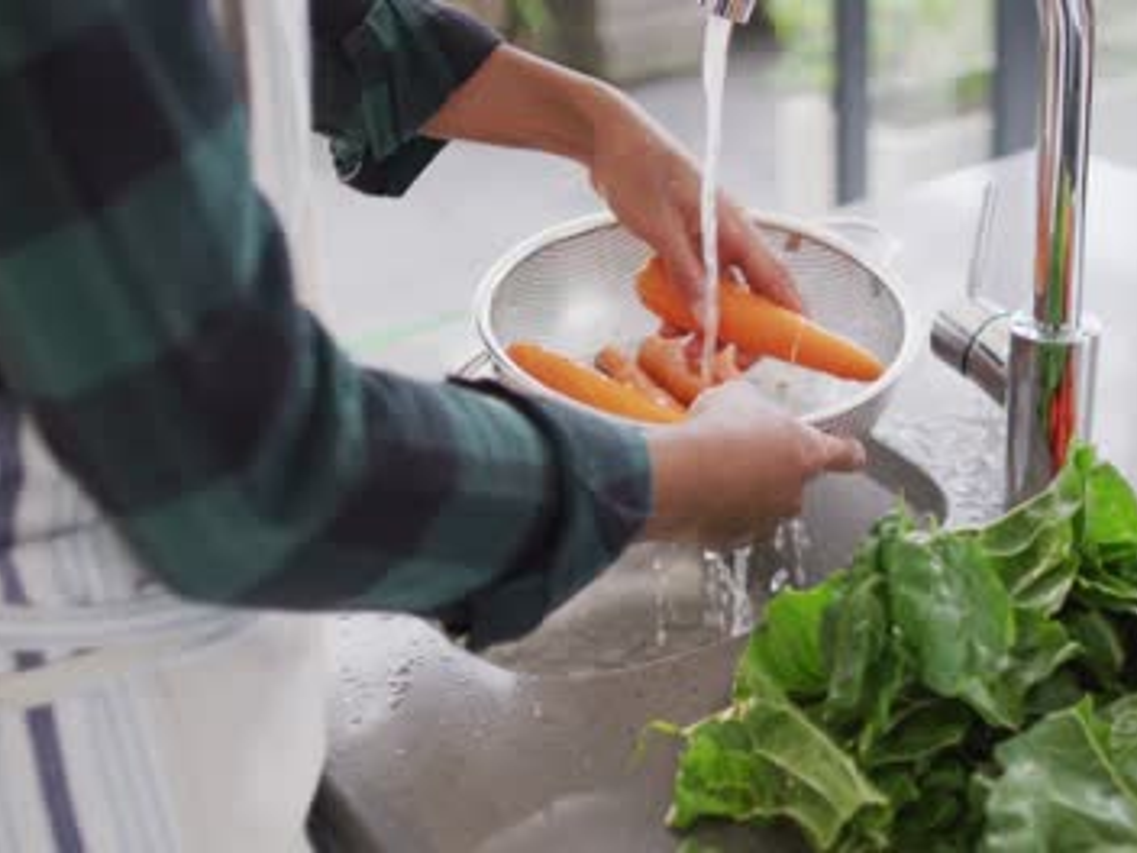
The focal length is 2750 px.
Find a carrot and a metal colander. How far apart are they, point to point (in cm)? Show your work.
Carrot: at (760, 327), depth: about 154.5 cm
Metal colander: at (608, 311), depth: about 161.8 cm
Gap in the image plane: about 8.8 cm
Depth gap = 161.8 - 154.5 = 7.3 cm
Straight-line distance = sqrt(gap in the image plane^2 + depth gap^2) = sqrt(8.8^2 + 7.3^2) = 11.4 cm
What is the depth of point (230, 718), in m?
1.196
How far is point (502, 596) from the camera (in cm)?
114.3
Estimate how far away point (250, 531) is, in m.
1.057
